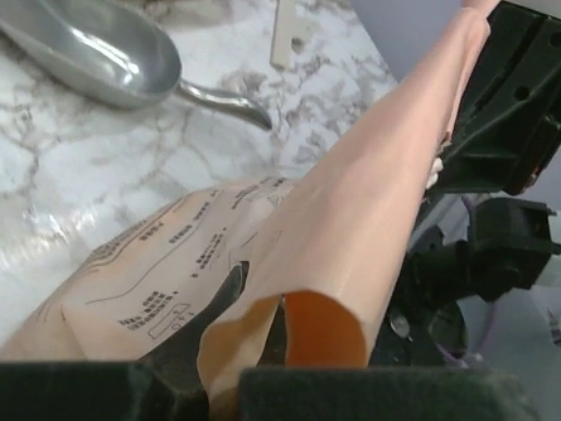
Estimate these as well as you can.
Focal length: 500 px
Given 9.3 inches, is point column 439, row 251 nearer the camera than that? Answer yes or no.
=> No.
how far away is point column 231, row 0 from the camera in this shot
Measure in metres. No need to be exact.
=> 0.54 metres.
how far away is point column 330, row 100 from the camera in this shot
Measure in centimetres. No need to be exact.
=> 60 centimetres.
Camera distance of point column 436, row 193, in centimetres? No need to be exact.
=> 29 centimetres.
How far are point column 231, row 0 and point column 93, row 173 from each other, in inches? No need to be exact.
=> 12 inches.
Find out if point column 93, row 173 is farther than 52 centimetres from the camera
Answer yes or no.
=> No.
